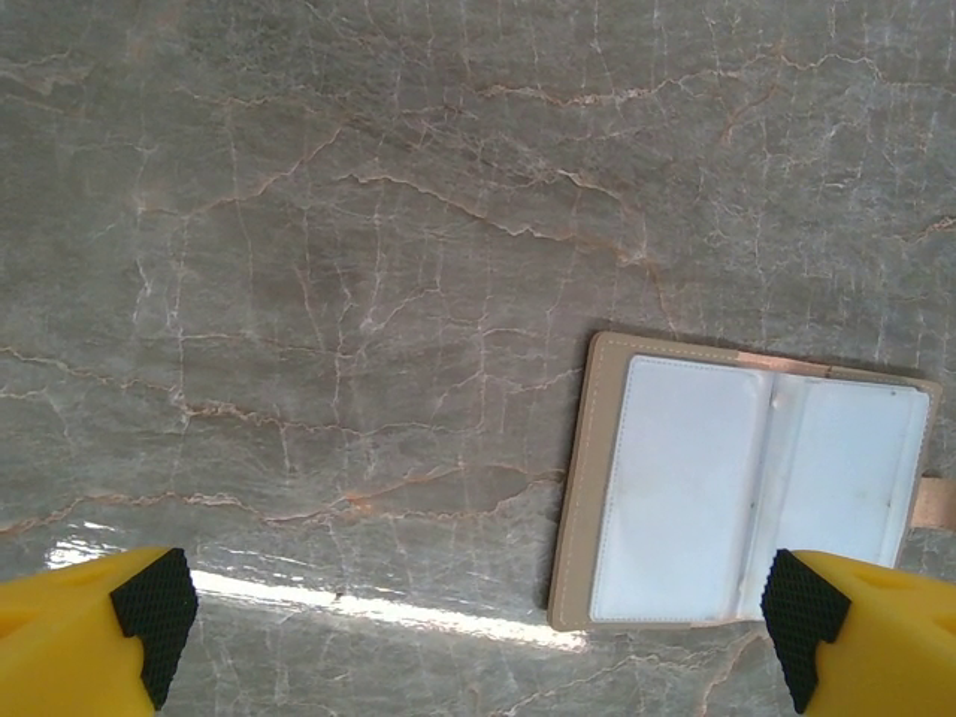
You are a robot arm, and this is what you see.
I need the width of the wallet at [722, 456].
I'd say 4 in.

